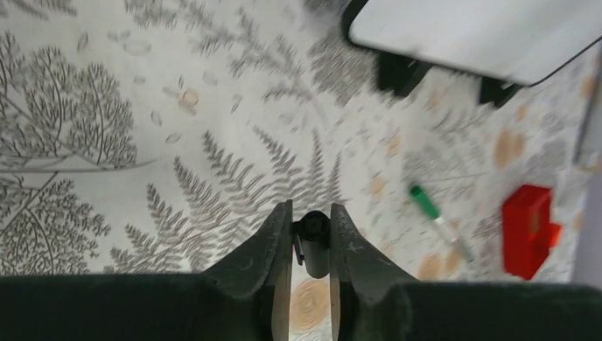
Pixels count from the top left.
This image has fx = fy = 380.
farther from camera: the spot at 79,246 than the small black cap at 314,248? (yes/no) Yes
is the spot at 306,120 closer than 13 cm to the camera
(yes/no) No
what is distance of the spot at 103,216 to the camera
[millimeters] About 170 mm
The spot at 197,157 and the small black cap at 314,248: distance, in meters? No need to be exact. About 0.09 m
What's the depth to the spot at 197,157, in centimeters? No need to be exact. About 19 cm
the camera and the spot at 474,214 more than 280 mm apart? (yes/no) Yes
